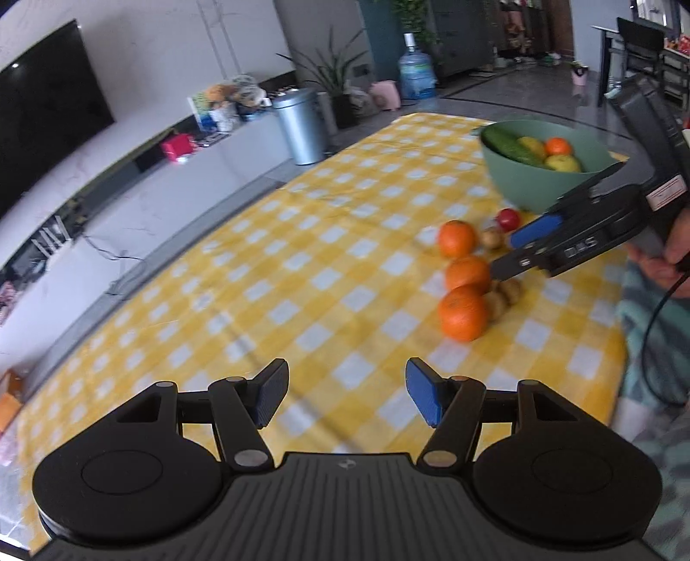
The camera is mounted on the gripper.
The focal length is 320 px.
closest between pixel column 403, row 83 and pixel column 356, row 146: pixel column 356, row 146
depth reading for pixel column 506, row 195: 37.0 centimeters
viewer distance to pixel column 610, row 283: 26.2 centimeters
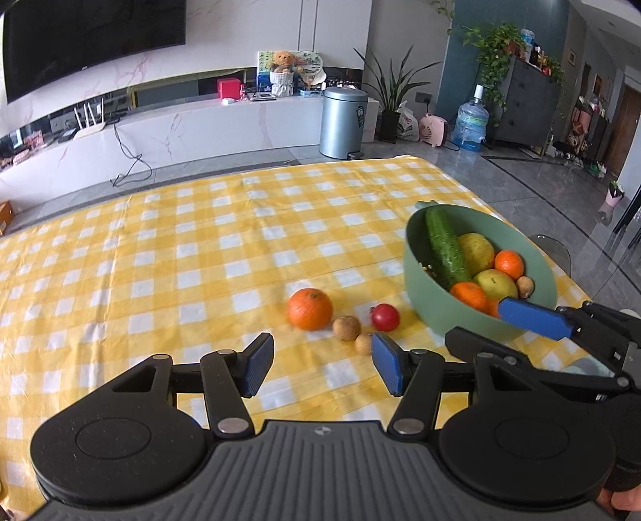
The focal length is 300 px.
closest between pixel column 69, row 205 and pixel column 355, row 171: pixel column 355, row 171
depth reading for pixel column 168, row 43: 113.2 centimeters
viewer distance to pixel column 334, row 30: 151.8 centimeters
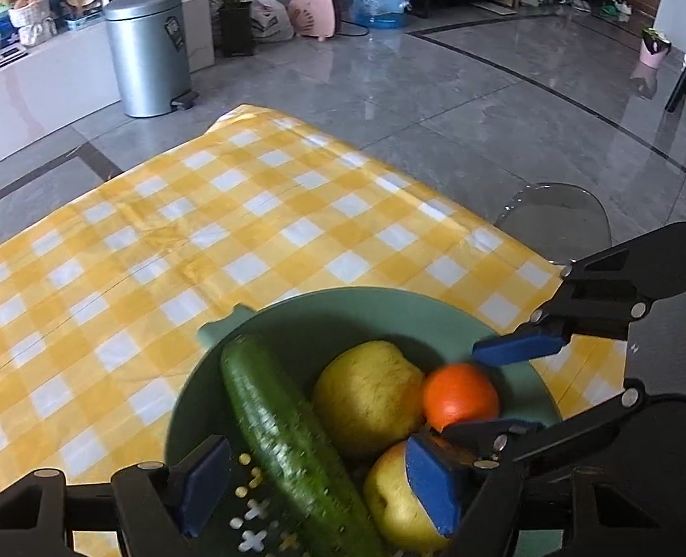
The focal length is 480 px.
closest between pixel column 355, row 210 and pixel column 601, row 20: pixel column 355, row 210
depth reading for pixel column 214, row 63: 175.7 centimeters
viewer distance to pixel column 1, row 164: 125.9 centimeters
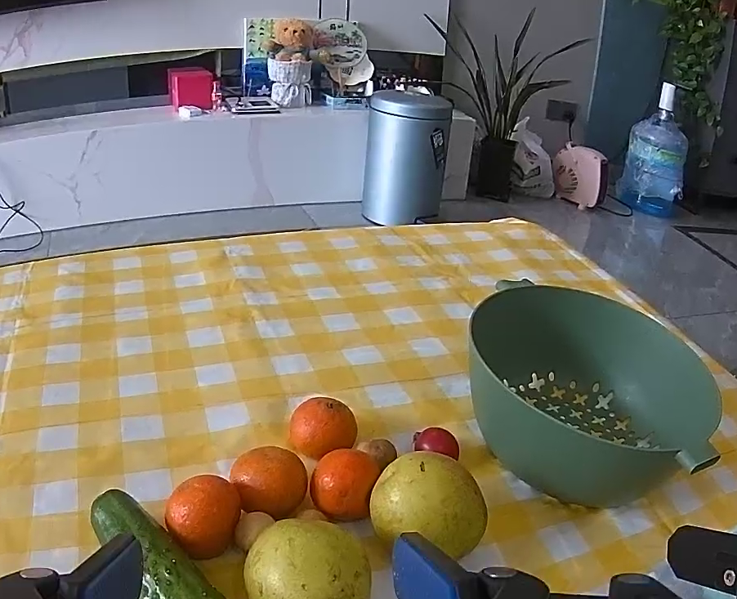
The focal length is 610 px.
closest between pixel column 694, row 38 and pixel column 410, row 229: pixel column 410, row 229
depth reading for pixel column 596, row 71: 249.5 centimeters
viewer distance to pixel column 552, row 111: 253.1 centimeters
